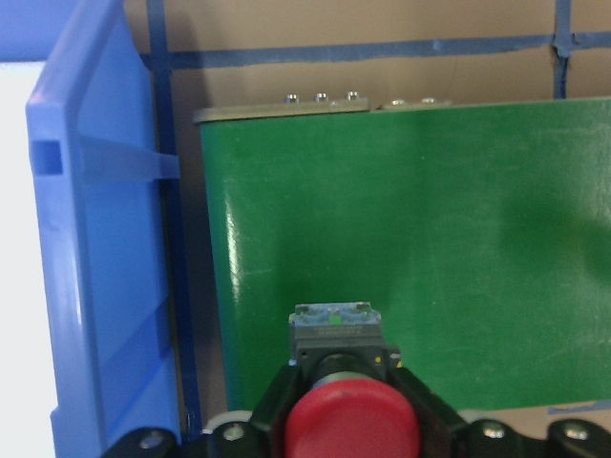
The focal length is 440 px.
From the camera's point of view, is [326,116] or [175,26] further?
[175,26]

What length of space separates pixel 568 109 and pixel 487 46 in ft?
0.280

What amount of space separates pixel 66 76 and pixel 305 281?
12.6 cm

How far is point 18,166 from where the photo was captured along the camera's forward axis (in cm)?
23.6

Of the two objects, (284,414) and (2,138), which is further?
(2,138)

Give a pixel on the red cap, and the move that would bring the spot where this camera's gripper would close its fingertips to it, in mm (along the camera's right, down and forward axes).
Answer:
(353, 420), offset (0, -7, -43)

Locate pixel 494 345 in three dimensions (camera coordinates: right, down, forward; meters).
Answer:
(0.092, 0.057, 0.218)

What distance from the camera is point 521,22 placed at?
0.268m

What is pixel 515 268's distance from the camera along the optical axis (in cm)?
21.5

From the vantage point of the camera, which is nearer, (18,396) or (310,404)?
(310,404)

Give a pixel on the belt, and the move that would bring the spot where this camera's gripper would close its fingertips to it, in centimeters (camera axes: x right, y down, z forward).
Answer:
(430, 239), offset (4.6, -5.3, 5.1)

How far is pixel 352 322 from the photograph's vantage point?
17.1 centimetres

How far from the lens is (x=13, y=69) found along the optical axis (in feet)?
0.760

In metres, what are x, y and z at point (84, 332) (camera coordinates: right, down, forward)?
(-0.071, 0.032, 0.140)

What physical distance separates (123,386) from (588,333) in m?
0.219

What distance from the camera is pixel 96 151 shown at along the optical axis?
0.152m

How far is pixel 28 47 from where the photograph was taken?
0.223 metres

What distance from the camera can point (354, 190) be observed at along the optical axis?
0.206 meters

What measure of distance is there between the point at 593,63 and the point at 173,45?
10.10 inches
